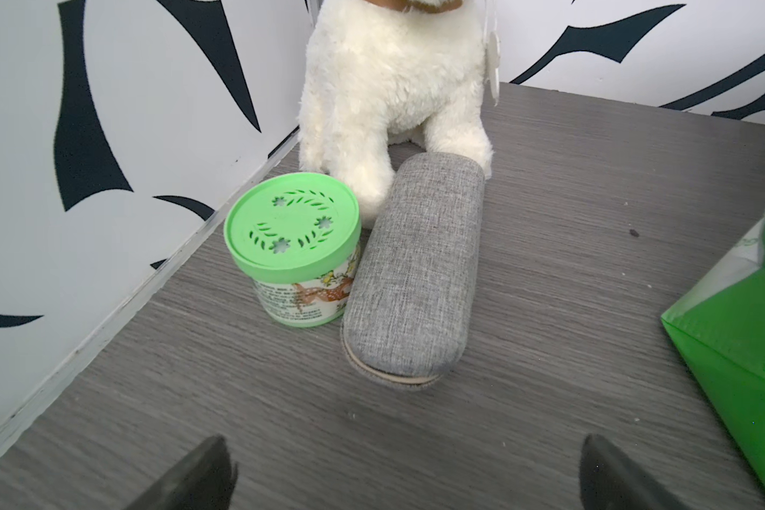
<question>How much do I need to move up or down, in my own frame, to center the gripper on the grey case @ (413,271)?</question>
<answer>up: 4 millimetres</answer>
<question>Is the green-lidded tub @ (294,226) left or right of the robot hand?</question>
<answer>left</answer>
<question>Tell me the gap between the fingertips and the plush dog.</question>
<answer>185 millimetres</answer>
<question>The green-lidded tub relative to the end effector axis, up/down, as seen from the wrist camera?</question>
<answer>up: 21 millimetres</answer>
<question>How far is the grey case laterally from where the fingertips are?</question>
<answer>right: 7 millimetres</answer>
